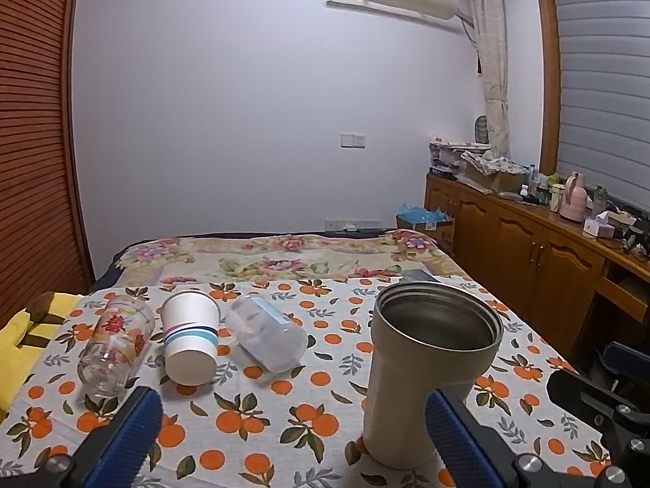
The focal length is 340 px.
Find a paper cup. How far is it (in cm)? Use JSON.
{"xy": [190, 315], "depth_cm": 34.3}
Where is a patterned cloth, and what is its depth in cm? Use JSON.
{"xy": [202, 260], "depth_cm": 131.1}
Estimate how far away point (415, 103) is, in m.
2.082
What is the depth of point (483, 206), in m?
1.748
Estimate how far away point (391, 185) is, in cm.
235.7
